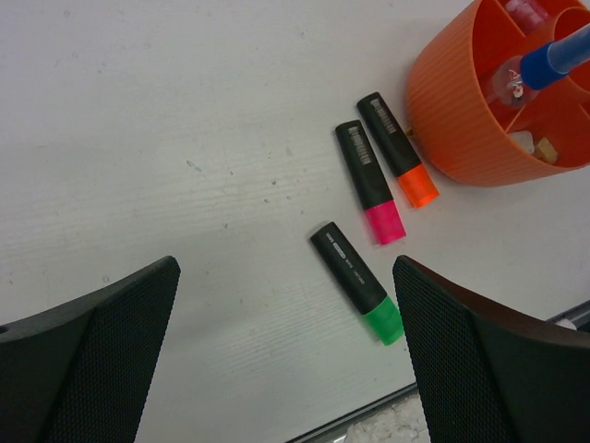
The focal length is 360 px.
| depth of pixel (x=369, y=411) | 277 millimeters |
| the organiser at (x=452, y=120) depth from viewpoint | 259 millimeters |
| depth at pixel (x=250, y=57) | 288 millimeters |
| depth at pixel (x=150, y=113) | 259 millimeters |
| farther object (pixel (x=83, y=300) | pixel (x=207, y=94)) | Pixel (x=207, y=94) |
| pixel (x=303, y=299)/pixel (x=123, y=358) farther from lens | Pixel (x=303, y=299) |
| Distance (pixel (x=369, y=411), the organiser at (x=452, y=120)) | 230 millimeters |
